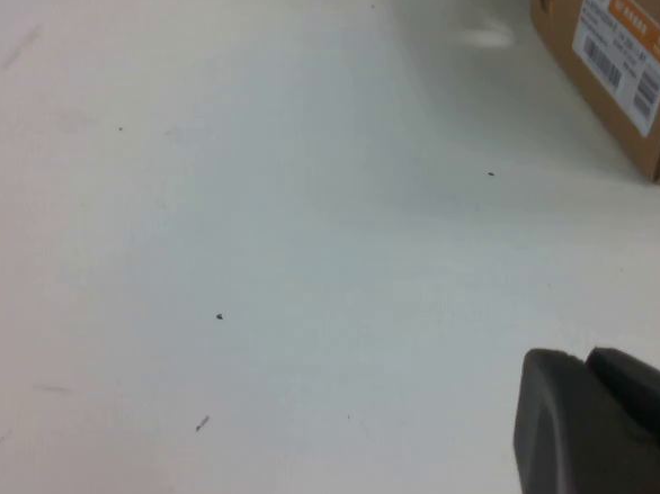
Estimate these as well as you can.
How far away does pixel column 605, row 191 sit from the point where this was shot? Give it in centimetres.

I'd estimate 35.7 centimetres.

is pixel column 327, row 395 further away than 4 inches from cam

yep

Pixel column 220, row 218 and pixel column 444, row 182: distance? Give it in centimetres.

About 11.8 centimetres.

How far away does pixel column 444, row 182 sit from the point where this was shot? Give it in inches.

14.1 inches from the camera.

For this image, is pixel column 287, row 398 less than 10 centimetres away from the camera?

nope

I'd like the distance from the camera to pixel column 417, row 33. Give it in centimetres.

I'd estimate 49.2 centimetres.

